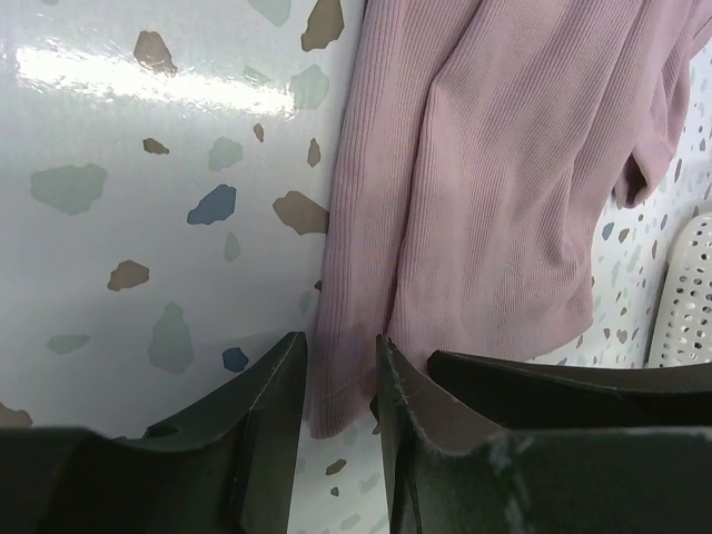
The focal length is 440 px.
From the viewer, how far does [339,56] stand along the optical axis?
0.453ft

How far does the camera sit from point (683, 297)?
39.1 centimetres

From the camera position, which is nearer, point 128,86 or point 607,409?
point 128,86

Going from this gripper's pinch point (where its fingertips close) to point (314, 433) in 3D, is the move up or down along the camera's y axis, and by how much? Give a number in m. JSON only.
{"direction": "down", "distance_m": 0.036}

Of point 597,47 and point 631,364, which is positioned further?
point 631,364

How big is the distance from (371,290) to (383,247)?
17 mm

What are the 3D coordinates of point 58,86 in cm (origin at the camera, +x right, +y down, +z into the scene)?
(-6.7, -4.1, 9.5)

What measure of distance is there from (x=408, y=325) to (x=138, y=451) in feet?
0.440

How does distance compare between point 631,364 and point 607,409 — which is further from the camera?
point 631,364

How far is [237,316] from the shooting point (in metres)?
0.136

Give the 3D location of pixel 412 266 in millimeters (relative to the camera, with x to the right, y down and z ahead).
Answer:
(19, -2, 167)

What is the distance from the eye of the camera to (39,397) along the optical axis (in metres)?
0.106

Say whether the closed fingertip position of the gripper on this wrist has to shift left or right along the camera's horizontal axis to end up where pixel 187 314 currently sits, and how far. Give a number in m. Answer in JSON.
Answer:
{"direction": "left", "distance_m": 0.043}

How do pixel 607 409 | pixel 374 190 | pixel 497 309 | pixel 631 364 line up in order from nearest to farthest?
pixel 607 409 → pixel 374 190 → pixel 497 309 → pixel 631 364

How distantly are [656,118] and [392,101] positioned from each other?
8.20 inches

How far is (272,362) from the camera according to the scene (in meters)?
0.113

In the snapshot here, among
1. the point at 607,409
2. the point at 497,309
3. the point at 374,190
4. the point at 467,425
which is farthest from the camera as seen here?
the point at 497,309

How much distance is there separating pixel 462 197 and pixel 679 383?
9.9 cm

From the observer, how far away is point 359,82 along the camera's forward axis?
143 millimetres

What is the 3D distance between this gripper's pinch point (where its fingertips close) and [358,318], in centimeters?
1.5

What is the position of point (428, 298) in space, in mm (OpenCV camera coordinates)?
(27, 11, 176)

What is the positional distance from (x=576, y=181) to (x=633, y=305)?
219 mm

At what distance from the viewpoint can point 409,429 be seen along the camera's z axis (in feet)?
0.247

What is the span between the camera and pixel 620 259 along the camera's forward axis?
0.333m

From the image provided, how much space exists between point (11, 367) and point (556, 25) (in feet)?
0.679

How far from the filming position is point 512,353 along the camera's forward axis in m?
0.235

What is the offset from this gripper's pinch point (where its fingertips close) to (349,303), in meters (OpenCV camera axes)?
(0.003, -0.013, 0.008)
